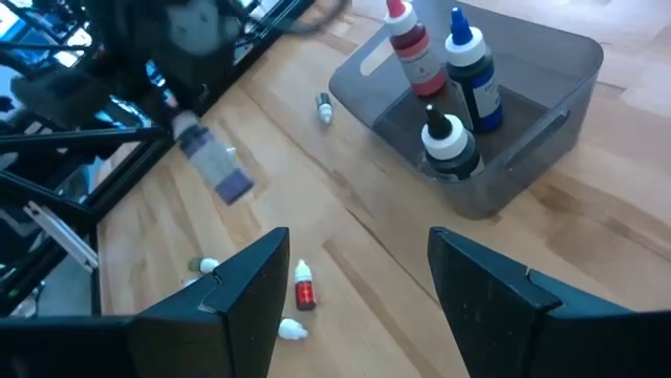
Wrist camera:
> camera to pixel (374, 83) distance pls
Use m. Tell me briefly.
In this image, the depth of pixel (374, 83) is roughly 0.372 m.
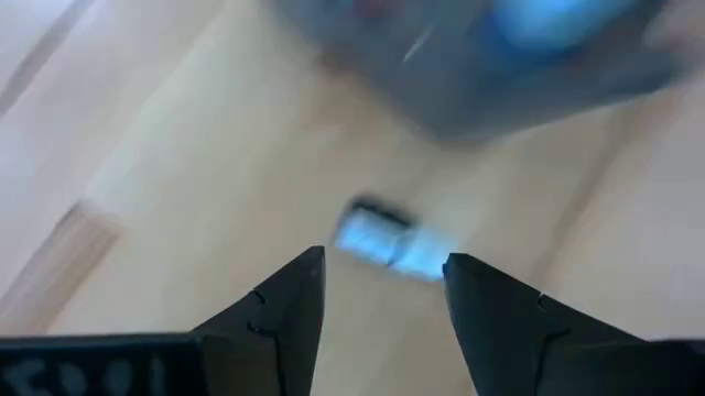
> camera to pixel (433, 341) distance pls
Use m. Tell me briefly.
In this image, the depth of pixel (433, 341) is roughly 0.136 m.
